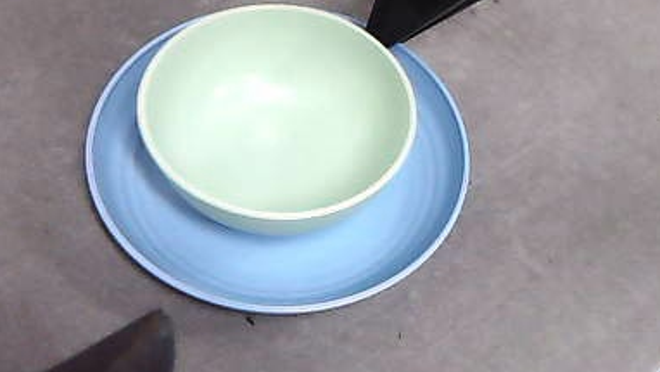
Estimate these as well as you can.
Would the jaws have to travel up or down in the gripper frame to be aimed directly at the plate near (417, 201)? Down.
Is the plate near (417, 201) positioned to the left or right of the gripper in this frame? Left.
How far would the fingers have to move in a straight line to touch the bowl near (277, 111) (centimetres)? Approx. 35.1 cm.
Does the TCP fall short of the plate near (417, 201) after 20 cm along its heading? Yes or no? Yes.
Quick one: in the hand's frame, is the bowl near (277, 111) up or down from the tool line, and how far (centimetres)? Down: 7.4 cm.
